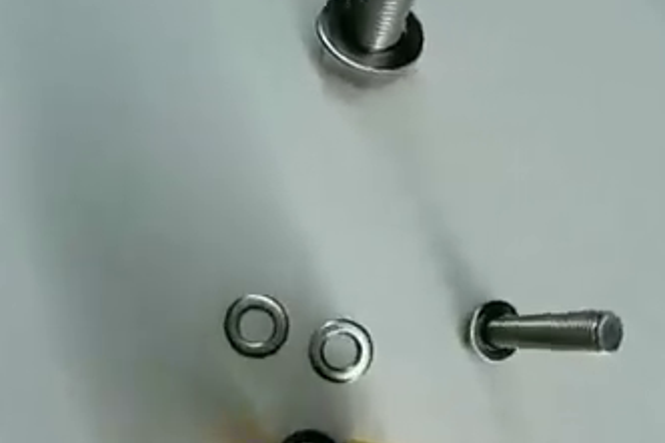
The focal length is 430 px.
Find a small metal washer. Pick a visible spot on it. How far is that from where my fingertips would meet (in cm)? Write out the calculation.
Where the fingertips would meet: pixel (326, 437), depth ≈ 12.8 cm
Small metal washer: pixel (251, 303), depth ≈ 12.9 cm
Ahead = object depth - fingertip depth = 12.9 - 12.8 = 0.1 cm
Right of the fingertips ≈ -2.3 cm
Down from the fingertips ≈ -4.3 cm
Total distance = √(ahead² + right² + down²) = √(0.1² + (-2.3)² + (-4.3)²) = 4.9 cm
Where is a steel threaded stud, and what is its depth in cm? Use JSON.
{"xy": [367, 27], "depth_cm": 11.5}
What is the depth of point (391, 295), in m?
0.13
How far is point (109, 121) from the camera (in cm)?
13.7
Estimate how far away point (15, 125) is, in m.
0.14
